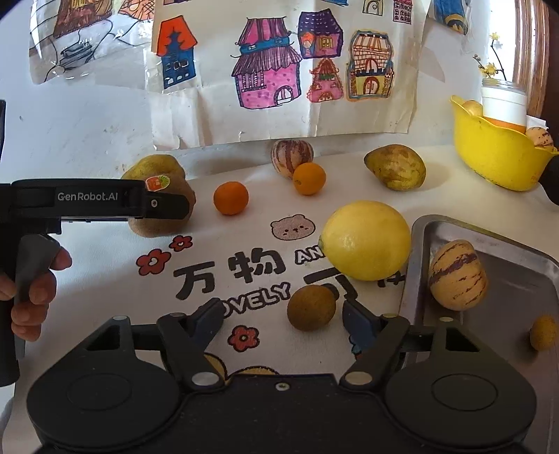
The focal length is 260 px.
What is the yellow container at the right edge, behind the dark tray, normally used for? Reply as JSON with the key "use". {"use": "holding or carrying things"}
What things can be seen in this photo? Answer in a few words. Fruit-like objects, dark tray, yellow container, black grippers, fingers, drawings of houses
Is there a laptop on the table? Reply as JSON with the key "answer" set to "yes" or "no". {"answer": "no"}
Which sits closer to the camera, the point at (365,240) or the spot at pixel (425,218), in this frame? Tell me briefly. The point at (365,240), I think.
